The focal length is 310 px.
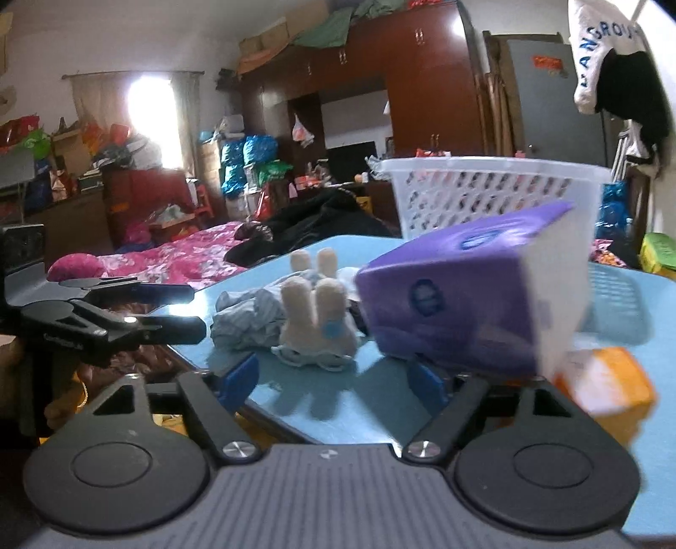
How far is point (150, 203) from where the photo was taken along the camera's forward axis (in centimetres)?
256.6

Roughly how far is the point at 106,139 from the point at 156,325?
3.260 m

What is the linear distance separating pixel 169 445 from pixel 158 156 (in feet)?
11.008

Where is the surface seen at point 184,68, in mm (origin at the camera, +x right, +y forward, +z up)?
(-1807, 2807, 2597)

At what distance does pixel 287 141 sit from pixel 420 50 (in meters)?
1.676

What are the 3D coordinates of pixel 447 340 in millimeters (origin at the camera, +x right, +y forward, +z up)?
(53, 142, -26)

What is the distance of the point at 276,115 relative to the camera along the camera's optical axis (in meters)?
3.015

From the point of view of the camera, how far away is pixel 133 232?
2.390 metres

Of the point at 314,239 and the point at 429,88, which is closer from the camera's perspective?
the point at 314,239

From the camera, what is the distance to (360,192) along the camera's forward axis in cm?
280.9

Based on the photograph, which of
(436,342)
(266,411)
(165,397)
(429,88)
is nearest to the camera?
(165,397)

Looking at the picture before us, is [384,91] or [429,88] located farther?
[384,91]

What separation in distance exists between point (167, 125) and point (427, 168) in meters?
3.596

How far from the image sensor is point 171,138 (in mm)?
2920

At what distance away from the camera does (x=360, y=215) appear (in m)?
1.526

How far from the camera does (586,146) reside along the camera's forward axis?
1.734 m

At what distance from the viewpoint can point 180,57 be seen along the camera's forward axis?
2.710m

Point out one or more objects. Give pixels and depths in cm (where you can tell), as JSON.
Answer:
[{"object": "basket", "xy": [494, 189], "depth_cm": 28.0}, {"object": "orange packet", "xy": [604, 384]}, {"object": "tissue pack", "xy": [464, 295], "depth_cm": 12.4}, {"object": "plush toy", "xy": [317, 312], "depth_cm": 18.1}]
